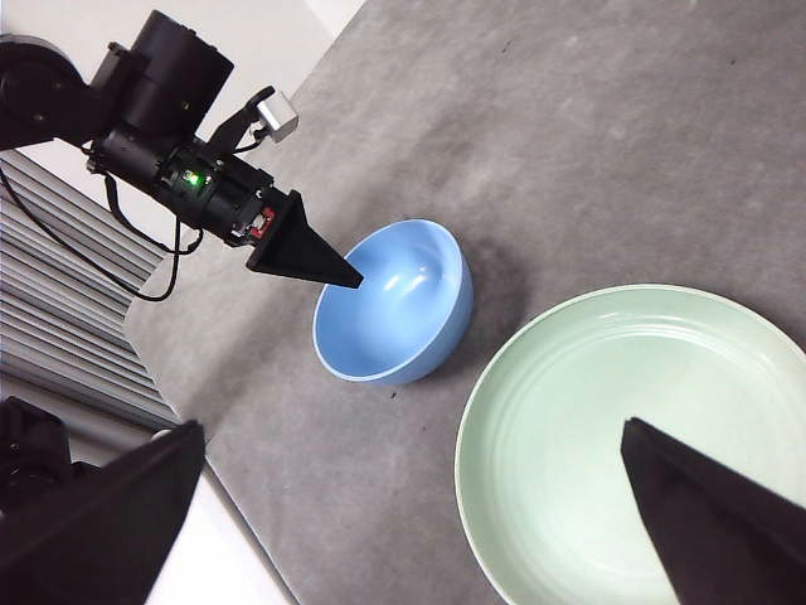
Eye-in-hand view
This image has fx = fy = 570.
What advance is still needed to bring the fingertips level with the bowl at column 392, row 304? Use a full sentence. -> To be level with the bowl at column 392, row 304, the gripper must still advance 0.336 meters.
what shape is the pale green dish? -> It's round and shallow with a raised rim, and part of it is cut off by the frame.
Should the TCP slide left or right to align with the bowl at column 392, row 304? Use a full sentence. -> The lateral correction needed for the bowl at column 392, row 304 is to the left.
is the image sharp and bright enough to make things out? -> Yes, it's brightly lit and the main objects are clear, though the fingers closest to the camera are blurry.
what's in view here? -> A blue bowl, a pale green plate, a black robot arm with a pointed gripper, and dark gripper fingers at the bottom edge, over a grey surface.
